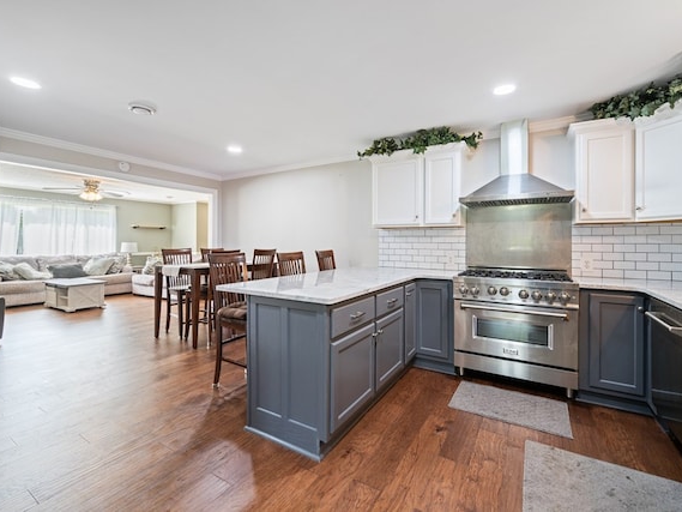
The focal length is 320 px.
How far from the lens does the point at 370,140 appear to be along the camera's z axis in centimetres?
375

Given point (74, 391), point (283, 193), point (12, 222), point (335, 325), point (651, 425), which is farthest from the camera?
point (12, 222)

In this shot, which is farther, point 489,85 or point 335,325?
point 489,85

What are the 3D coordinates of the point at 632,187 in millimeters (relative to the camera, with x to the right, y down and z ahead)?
(2355, -551, 2498)

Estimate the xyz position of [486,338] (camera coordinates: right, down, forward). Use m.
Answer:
(1.31, 0.75, 2.82)

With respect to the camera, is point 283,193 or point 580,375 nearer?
point 580,375

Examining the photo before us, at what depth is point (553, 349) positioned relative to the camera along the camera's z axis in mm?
2547

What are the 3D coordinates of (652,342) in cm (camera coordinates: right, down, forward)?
(217, 60, 214)

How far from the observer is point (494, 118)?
2986 millimetres

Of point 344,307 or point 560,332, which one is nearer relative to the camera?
point 344,307

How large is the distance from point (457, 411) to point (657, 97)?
2.79 metres

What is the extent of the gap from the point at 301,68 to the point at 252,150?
7.16 feet

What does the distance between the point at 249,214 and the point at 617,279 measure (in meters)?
4.96

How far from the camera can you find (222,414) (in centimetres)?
235

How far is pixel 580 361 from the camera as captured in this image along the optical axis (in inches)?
97.4

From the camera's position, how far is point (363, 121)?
3.17 m

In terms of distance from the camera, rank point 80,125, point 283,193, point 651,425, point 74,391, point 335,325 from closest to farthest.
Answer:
point 335,325 < point 651,425 < point 74,391 < point 80,125 < point 283,193

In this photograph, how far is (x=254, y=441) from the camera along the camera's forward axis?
2013 millimetres

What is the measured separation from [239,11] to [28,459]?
274 centimetres

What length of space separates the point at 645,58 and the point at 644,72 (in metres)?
0.23

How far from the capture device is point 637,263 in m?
2.71

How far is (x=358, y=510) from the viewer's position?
148 cm

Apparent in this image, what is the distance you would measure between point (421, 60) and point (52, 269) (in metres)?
8.38
